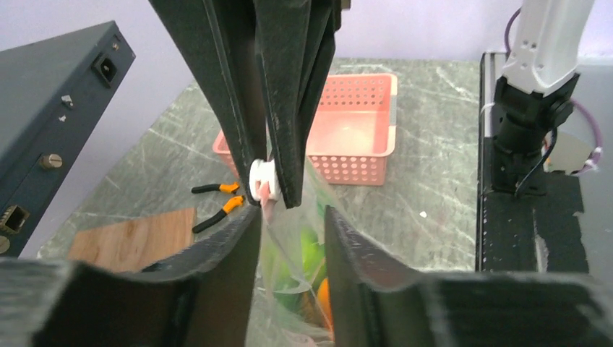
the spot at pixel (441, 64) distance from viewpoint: 0.701 metres
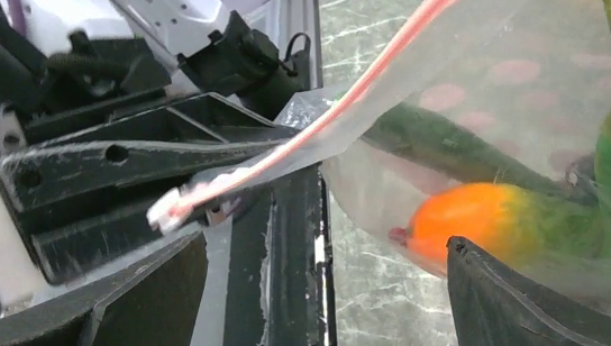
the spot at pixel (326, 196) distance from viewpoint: 0.512 metres
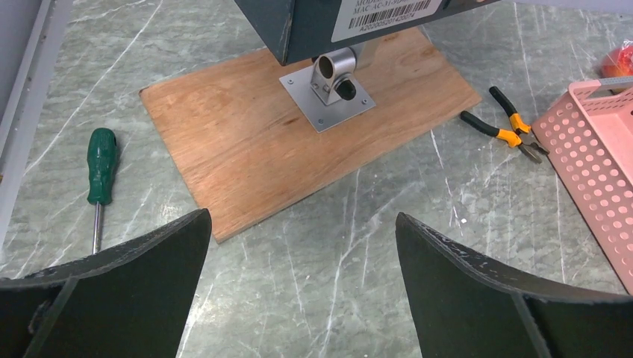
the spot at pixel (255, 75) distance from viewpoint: 0.442 metres
